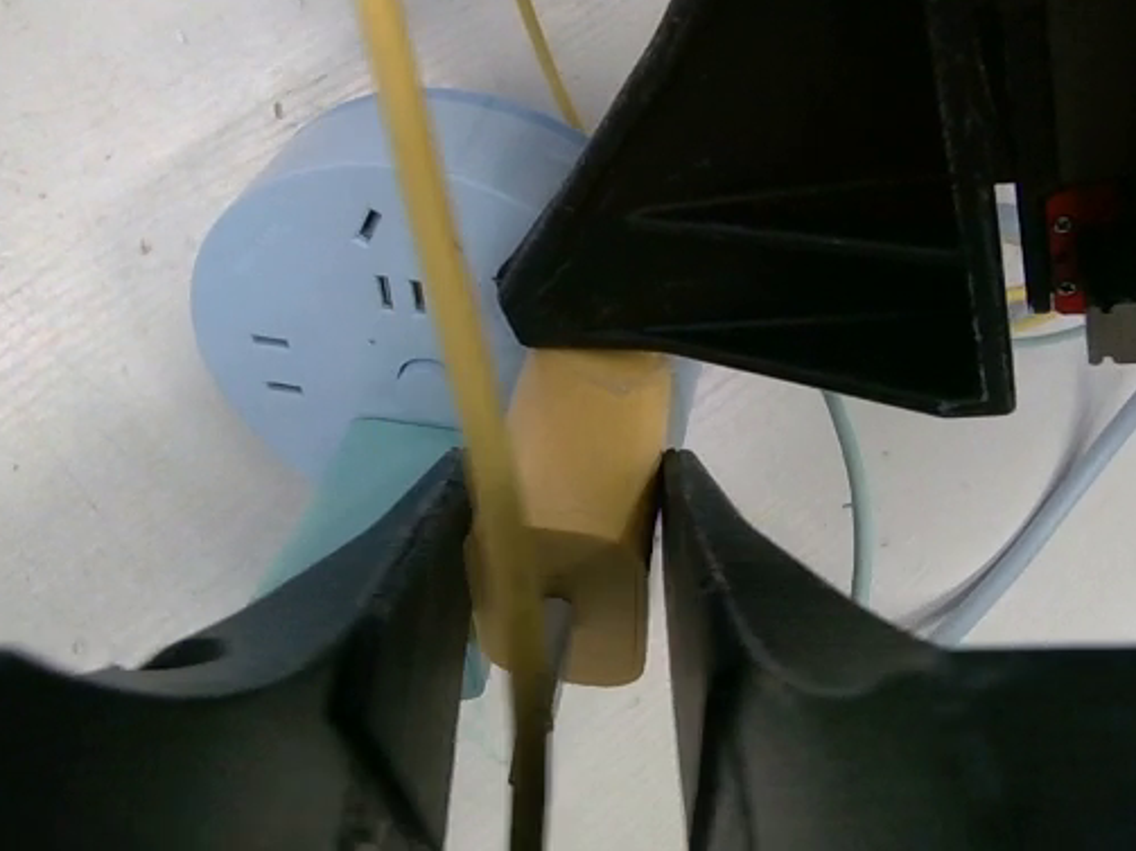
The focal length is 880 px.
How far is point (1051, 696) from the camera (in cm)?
3.3
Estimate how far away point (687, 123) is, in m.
0.109
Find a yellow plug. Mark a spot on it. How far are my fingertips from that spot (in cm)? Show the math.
Where the fingertips would meet: at (573, 462), depth ≈ 14.8 cm
Yellow plug: at (590, 409), depth ≈ 13.5 cm
Forward = object depth − fingertip depth = 13.5 − 14.8 = -1.3 cm
Right of the fingertips ≈ 0.3 cm
Down from the fingertips ≈ -1.0 cm
Distance = √(forward² + right² + down²) = √((-1.3)² + 0.3² + (-1.0)²) = 1.7 cm
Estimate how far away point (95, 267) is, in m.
0.199
